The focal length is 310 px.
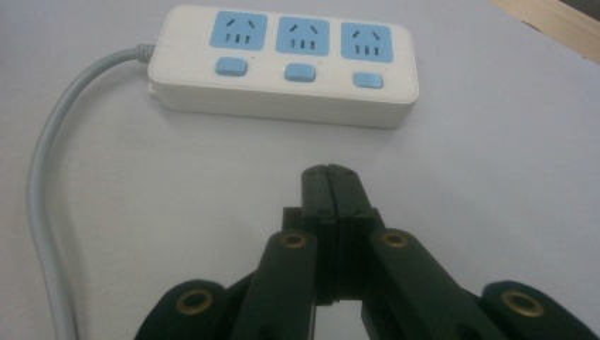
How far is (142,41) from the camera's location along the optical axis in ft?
0.763

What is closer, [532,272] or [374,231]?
[374,231]

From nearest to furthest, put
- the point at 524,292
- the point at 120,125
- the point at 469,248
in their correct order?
the point at 524,292
the point at 469,248
the point at 120,125

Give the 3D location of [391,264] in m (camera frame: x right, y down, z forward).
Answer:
(0.019, 0.020, 0.065)

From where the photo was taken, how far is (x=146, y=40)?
0.766 ft

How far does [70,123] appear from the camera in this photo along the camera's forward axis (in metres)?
0.197

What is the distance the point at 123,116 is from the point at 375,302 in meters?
0.198

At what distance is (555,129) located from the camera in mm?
220

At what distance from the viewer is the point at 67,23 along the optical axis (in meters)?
0.236

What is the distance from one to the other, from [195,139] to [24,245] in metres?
0.106

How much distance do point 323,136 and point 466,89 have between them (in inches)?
4.71

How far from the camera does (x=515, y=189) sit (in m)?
0.197

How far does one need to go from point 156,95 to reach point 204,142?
0.052 metres

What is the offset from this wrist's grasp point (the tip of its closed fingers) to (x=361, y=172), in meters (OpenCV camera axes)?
(0.030, -0.005, 0.083)

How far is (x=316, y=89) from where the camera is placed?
18.5 centimetres

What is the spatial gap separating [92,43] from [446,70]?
271 millimetres

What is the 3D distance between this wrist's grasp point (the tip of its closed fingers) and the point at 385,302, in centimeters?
5.3

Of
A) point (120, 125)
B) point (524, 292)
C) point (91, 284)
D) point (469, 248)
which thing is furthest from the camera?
point (120, 125)

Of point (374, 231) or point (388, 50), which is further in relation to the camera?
point (388, 50)

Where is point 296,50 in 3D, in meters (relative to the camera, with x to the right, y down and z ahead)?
(-0.002, -0.076, 0.197)

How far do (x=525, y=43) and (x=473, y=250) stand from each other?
0.644 ft

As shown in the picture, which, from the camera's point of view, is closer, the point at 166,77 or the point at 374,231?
the point at 374,231

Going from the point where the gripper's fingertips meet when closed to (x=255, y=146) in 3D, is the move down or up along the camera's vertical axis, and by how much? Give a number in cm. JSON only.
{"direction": "up", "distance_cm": 2.1}

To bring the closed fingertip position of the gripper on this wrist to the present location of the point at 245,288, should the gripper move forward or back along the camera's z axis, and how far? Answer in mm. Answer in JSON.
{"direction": "back", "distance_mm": 46}

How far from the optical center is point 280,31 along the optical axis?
0.203m

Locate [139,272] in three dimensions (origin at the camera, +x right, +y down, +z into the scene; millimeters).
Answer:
(-84, 54, 161)

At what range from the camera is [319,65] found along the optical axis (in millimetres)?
192
